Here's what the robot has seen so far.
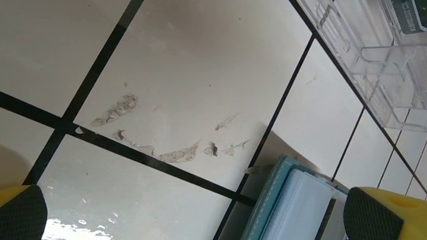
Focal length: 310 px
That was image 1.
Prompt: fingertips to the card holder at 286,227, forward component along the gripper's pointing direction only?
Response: 4.7 cm

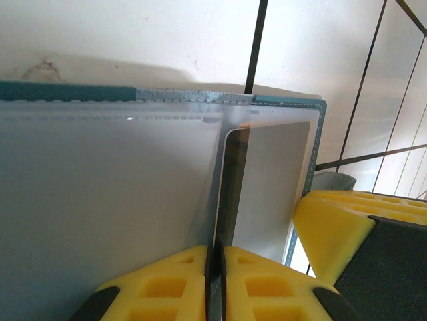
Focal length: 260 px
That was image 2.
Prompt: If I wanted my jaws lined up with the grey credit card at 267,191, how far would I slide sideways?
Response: Right 2.0 cm

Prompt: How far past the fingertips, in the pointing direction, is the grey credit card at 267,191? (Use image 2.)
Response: 1.7 cm

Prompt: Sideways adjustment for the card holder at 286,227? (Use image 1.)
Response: Right 5.0 cm

